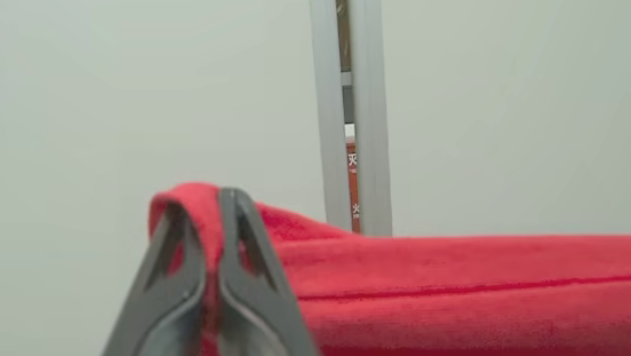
The spot at column 140, row 213 is how far from the camera?
1. 15.6 in 2. 24.7 in
=> 2
Tell me the distance between the spot at column 57, row 223 and the spot at column 22, row 2.
1. 7.1 in 2. 10.0 in 3. 5.0 in 4. 3.5 in
=> 2
Tell me the distance from the viewpoint to the spot at column 300, row 168.
1. 43.0 in 2. 26.5 in
=> 2
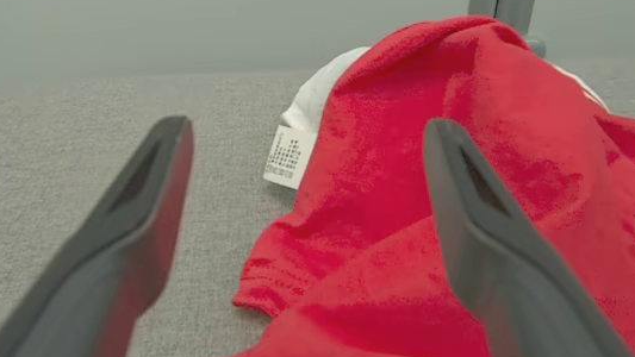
The spot at column 556, row 215 is how far from the camera?
1. 4.9 in 2. 9.7 in 3. 6.9 in
=> 3
Tell me the distance between the spot at column 75, row 169 and the spot at column 173, row 27.
1. 10.5 in 2. 15.7 in
=> 2
Tell me the distance from the viewpoint to the spot at column 173, row 27.
1. 16.7 in 2. 25.6 in
=> 2
